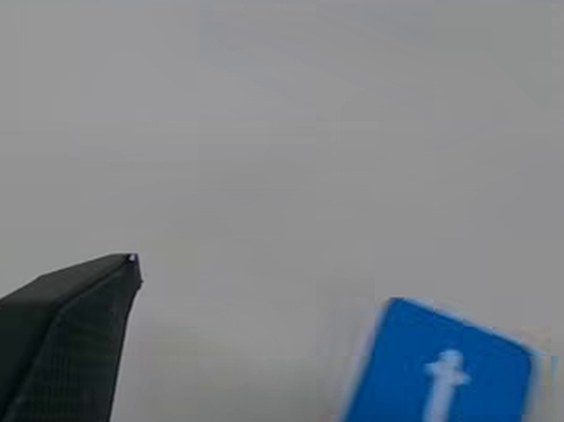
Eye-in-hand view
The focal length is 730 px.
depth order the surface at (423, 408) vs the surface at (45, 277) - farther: The surface at (423, 408)
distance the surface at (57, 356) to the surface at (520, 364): 3.5 inches
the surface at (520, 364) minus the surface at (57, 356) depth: 2.3 inches
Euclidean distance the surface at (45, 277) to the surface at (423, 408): 2.8 inches
